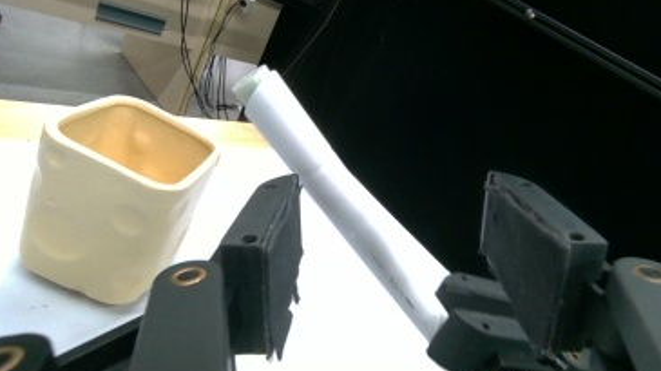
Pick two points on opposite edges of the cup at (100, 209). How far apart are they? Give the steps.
Real span ≈ 13.0 cm
Opposite edges: (66, 287), (148, 104)
Span in pixels = √((148 - 66)² + (287 - 104)²) = 201 px
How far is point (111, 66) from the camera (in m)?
1.783
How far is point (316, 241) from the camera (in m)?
0.441
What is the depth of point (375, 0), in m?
1.448
